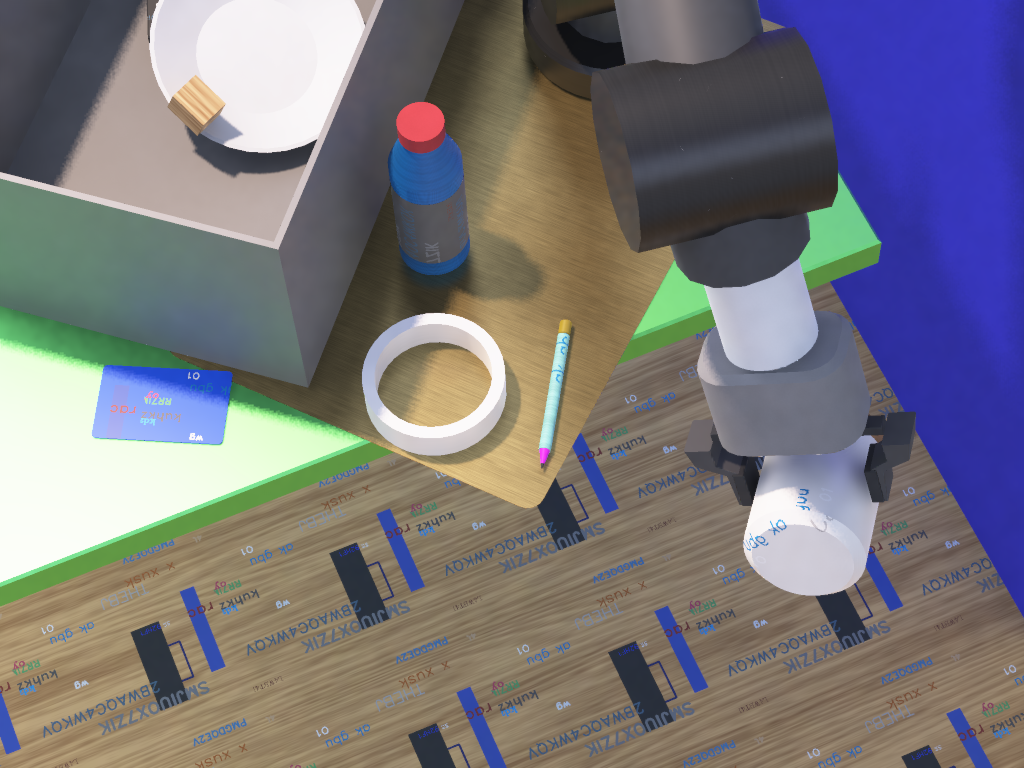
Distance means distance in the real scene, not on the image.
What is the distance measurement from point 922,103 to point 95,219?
958 millimetres

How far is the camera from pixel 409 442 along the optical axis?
1.620m

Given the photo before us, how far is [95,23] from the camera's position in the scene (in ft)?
5.918

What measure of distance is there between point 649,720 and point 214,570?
468mm

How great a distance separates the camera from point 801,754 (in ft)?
8.075

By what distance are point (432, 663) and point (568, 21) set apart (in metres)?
0.943

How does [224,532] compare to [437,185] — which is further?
[224,532]

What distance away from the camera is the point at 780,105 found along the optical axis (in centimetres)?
127.5

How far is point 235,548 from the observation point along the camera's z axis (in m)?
2.590

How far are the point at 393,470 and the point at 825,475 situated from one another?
1.221m

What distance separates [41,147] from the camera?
5.753 feet

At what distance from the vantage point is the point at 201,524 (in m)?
1.638

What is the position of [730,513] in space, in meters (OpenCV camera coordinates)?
(0.223, 0.132, 2.589)

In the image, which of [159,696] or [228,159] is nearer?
[228,159]

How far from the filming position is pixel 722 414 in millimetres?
1415

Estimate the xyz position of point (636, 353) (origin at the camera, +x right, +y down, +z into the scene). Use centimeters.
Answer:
(8.3, -2.0, 168.7)
